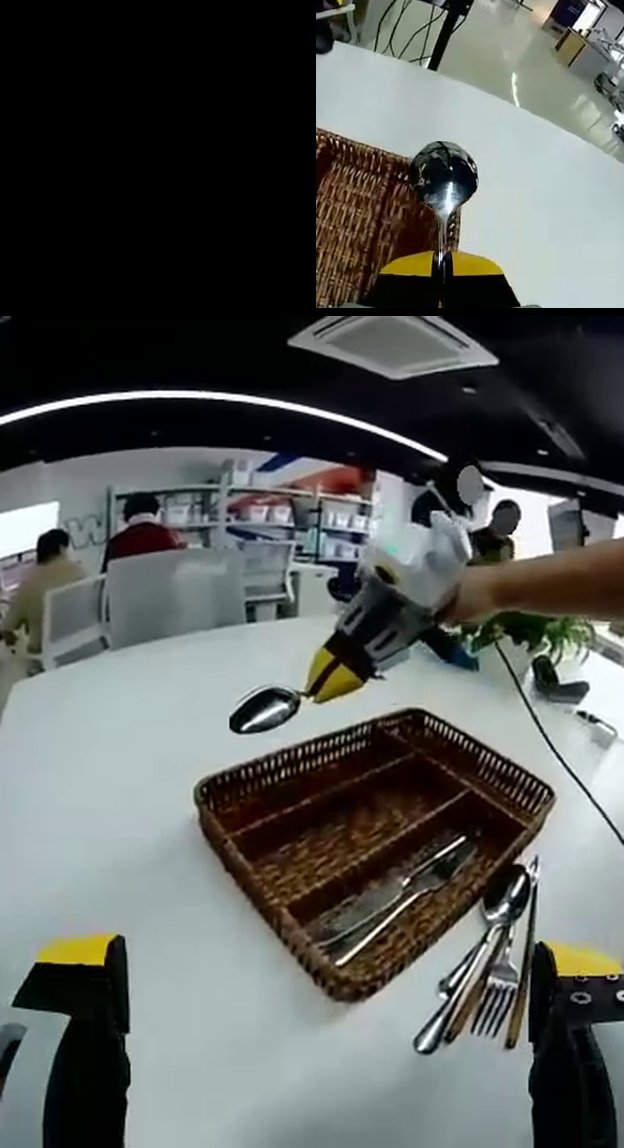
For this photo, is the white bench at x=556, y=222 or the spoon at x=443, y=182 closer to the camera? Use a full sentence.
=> Of the white bench at x=556, y=222 and the spoon at x=443, y=182, the shallower in depth is the spoon.
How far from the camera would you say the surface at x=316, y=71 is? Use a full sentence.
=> From the viewpoint of this photo, the surface at x=316, y=71 is 33.0 cm away.
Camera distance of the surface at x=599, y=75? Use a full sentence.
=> The distance between the lens and the surface at x=599, y=75 is 429.3 cm.
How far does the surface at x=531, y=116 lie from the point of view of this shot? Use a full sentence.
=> From the lens, the surface at x=531, y=116 is about 52.5 cm away.
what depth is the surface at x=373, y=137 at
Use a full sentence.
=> The surface at x=373, y=137 sits 30.4 cm from the camera.
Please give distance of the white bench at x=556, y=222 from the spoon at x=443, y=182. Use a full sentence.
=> The real-world distance between the white bench at x=556, y=222 and the spoon at x=443, y=182 is approximately 29.6 cm.
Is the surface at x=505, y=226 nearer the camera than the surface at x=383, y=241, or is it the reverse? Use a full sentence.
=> From the camera's viewpoint, the closer of the surface at x=505, y=226 and the surface at x=383, y=241 is the surface at x=383, y=241.
